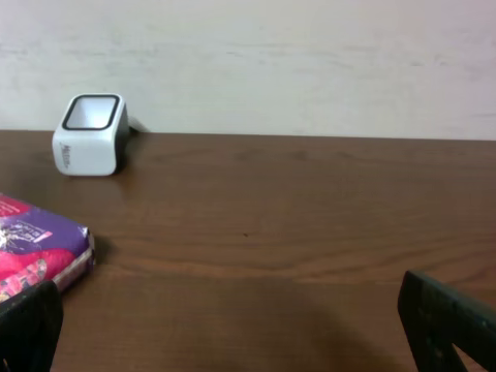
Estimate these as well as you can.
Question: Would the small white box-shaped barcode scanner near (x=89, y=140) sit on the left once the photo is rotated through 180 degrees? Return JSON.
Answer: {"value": "no"}

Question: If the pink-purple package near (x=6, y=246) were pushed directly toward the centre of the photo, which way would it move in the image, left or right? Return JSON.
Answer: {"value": "right"}

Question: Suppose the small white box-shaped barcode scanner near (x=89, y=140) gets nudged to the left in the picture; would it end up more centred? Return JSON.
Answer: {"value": "no"}

